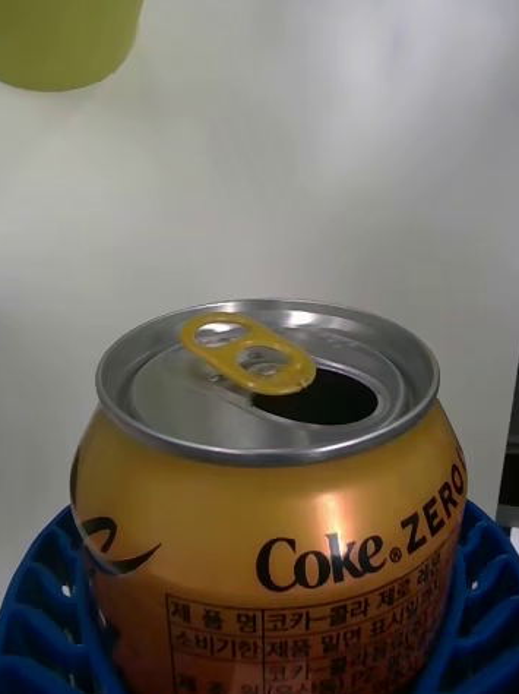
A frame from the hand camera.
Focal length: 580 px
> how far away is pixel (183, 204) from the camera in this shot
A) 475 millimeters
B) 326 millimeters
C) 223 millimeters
A)
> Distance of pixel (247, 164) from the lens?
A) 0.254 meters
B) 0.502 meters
B)
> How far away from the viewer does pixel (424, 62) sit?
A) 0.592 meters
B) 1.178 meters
A)
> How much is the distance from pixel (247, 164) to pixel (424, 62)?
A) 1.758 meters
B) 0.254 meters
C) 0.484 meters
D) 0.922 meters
B)
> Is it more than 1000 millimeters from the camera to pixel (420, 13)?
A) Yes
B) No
B)
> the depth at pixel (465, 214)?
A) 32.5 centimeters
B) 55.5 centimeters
B)
